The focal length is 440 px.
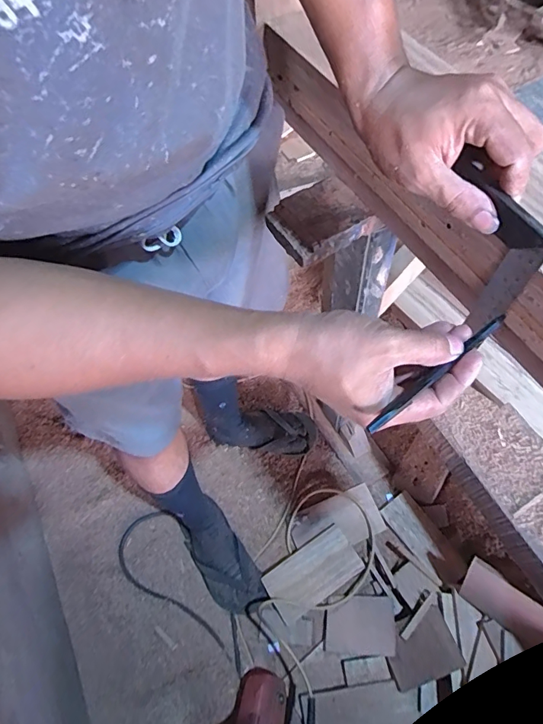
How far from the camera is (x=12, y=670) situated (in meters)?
0.686

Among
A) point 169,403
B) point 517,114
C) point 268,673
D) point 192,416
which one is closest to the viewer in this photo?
point 517,114

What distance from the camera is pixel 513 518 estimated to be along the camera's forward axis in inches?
27.13

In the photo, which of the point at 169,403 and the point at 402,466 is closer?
the point at 169,403

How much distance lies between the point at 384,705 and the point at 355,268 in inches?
30.71

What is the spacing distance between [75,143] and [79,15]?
6.1cm

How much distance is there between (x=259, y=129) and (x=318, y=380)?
10.69 inches

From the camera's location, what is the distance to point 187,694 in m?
0.859

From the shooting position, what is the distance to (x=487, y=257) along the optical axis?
0.342 m

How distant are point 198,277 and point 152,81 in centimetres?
24.6

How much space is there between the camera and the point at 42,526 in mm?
981

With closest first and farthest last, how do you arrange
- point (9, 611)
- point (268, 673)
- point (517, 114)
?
1. point (517, 114)
2. point (9, 611)
3. point (268, 673)

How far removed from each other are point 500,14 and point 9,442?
252.6cm

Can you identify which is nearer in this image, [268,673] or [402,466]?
[268,673]

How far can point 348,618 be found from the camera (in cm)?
90.2

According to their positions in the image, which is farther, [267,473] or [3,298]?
[267,473]

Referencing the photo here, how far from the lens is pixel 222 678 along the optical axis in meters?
0.873

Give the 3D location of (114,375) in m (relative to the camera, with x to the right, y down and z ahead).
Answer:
(-0.108, 0.009, 0.310)

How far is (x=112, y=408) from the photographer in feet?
1.898

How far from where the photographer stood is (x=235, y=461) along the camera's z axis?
1114mm

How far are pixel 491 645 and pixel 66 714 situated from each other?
74.8cm

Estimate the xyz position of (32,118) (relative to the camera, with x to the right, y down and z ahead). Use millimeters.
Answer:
(-114, -116, 214)

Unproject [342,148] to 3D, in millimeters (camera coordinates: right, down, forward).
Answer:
(74, -220, 452)
